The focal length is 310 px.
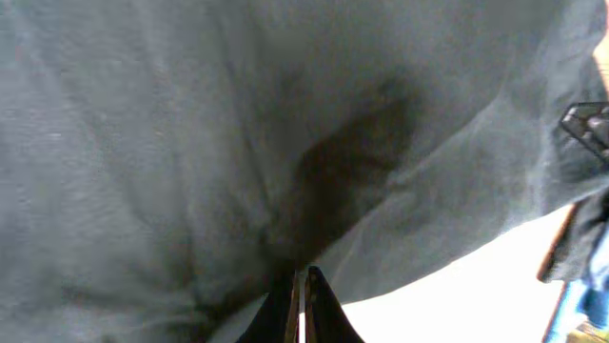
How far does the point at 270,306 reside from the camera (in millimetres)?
68

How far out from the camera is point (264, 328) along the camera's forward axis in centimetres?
5.9
